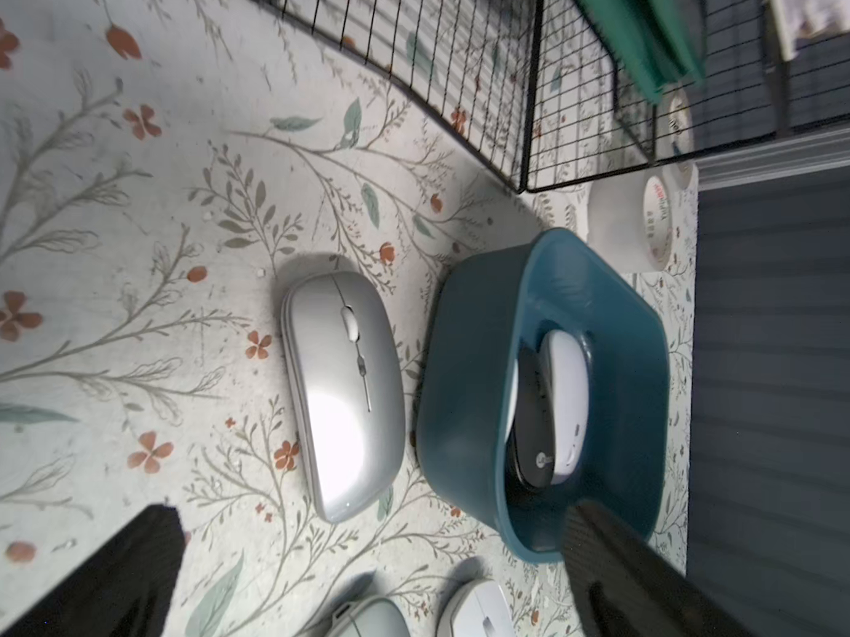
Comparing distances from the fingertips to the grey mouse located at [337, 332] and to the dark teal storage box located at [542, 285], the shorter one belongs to the grey mouse.
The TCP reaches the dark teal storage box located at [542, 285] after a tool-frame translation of 12.8 centimetres to the right, 4.6 centimetres down and 20.8 centimetres forward.
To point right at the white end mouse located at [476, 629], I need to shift 6.5 centimetres to the right and 18.9 centimetres down.
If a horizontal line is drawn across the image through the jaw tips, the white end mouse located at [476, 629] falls below it.
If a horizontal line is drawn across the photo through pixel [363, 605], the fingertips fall above it.
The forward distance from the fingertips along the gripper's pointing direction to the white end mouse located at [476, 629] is 7.0 centimetres.
